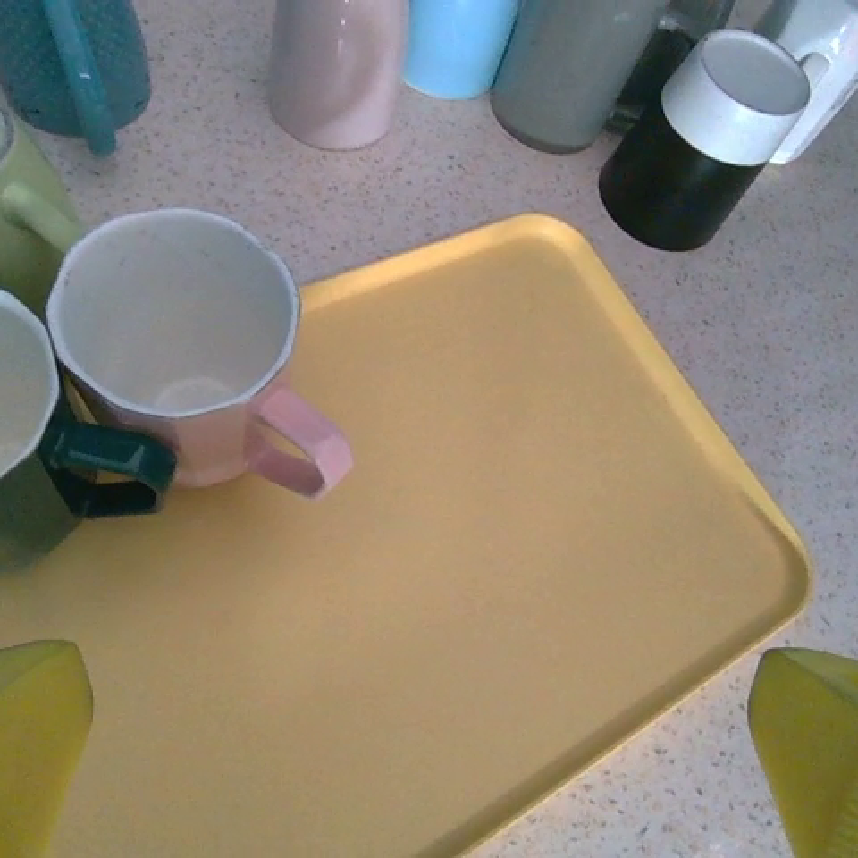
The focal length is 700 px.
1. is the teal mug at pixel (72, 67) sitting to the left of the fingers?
yes
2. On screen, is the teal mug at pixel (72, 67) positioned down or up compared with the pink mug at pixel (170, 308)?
up
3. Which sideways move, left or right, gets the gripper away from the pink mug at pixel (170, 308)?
right
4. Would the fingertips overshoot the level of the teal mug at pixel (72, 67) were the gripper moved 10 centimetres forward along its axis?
no
